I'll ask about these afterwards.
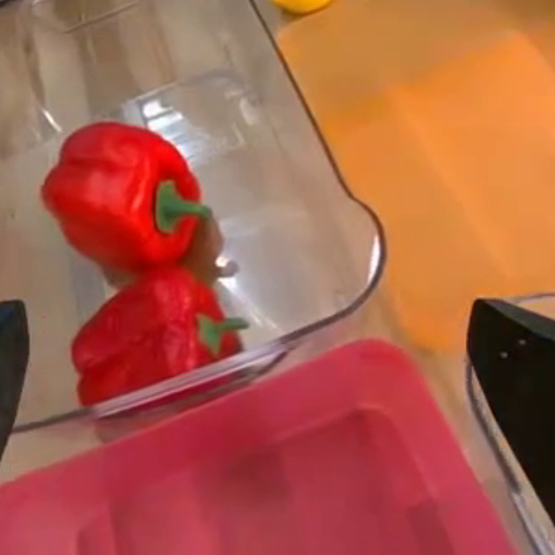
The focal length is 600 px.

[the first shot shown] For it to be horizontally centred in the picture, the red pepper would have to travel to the right.
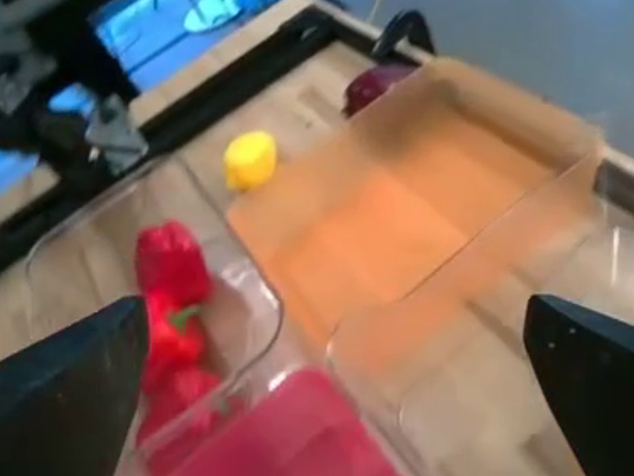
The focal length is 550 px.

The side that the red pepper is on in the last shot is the left.
